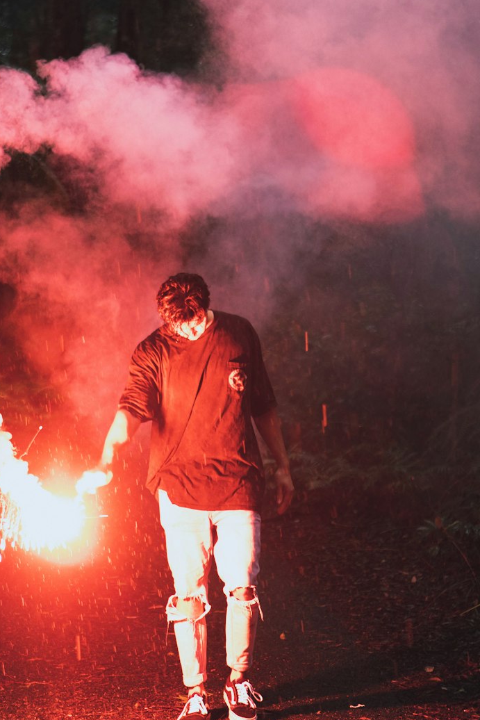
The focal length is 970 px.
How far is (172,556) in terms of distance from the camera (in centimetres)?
439

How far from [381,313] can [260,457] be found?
7502mm

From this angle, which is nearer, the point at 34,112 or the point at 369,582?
the point at 369,582

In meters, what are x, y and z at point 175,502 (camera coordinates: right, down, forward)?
(-0.29, 0.63, 4.35)

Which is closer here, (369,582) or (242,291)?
(369,582)

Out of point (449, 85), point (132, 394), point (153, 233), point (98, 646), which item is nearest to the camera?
point (132, 394)

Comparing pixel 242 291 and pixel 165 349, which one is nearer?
pixel 165 349

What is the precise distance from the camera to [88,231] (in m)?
10.9

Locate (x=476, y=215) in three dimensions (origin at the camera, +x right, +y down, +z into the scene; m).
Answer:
(2.33, -1.43, 9.58)

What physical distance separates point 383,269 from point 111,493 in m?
4.43

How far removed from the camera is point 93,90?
944cm

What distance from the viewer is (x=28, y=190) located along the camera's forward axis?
10459 millimetres

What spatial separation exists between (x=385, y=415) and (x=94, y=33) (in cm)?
1445

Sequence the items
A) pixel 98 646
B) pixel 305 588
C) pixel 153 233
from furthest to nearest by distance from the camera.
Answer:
pixel 153 233 → pixel 305 588 → pixel 98 646

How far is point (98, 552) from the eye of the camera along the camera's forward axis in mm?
8085

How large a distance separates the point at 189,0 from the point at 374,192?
5741mm

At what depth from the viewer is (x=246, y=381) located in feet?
14.5

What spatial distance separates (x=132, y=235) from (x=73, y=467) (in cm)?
272

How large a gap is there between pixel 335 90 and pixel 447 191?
59.6 inches

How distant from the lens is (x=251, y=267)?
12.3 m

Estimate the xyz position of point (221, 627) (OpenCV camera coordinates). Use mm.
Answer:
(-117, 1650, 6068)

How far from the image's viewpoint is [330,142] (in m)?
9.49

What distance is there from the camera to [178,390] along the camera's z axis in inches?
173
